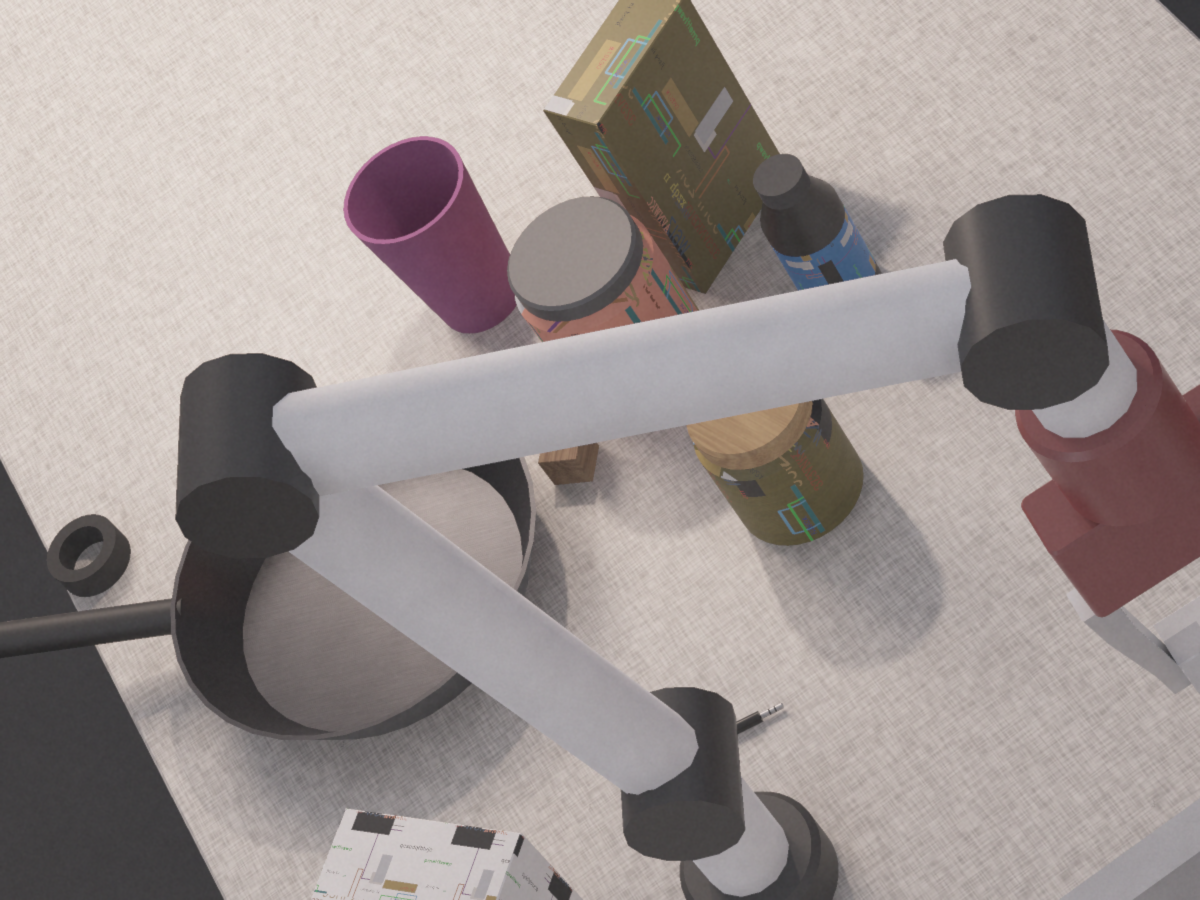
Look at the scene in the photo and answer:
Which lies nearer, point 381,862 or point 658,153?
point 381,862

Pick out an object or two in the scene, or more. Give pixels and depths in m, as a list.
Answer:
- box (666, 133): 1.876 m
- jar (782, 470): 1.758 m

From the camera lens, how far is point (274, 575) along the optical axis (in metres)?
1.962

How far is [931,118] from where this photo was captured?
1.956 meters

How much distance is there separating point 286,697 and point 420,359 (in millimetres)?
244

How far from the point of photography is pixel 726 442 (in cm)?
175.7

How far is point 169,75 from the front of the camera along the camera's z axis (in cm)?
226.3

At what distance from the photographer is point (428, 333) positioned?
202.6cm

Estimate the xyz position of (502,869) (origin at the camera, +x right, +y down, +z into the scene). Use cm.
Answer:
(-5.1, 21.9, 167.6)

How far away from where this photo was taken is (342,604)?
75.87 inches

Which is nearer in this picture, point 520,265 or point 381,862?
point 381,862

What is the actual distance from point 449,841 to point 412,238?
1.308 feet

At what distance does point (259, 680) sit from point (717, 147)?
0.420 meters

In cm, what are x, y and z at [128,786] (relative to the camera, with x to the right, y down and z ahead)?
(-43.9, 31.3, 298.6)

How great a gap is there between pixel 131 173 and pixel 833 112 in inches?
20.62

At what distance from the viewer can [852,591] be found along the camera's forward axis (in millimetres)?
1788

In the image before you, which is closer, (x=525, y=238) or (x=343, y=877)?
(x=343, y=877)

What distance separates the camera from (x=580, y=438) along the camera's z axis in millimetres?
1341
